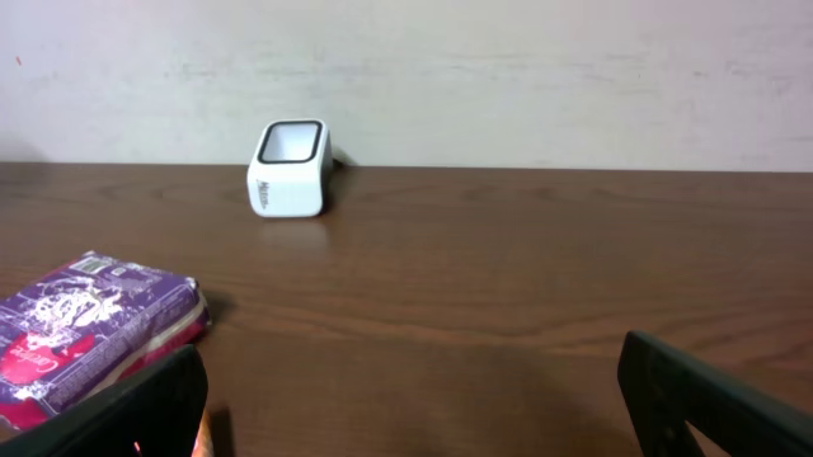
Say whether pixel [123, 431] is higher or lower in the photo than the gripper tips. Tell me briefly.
In the photo, pixel [123, 431] appears lower than the gripper tips.
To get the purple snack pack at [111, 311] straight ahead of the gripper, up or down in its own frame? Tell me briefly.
Go down.
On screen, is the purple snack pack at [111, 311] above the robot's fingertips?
Yes.
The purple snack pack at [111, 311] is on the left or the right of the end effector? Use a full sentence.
Relative to the end effector, the purple snack pack at [111, 311] falls on the left.
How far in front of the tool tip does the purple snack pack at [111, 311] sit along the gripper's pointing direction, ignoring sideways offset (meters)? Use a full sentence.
The forward offset of the purple snack pack at [111, 311] from the gripper's fingertips along the gripper's axis is 0.157m.
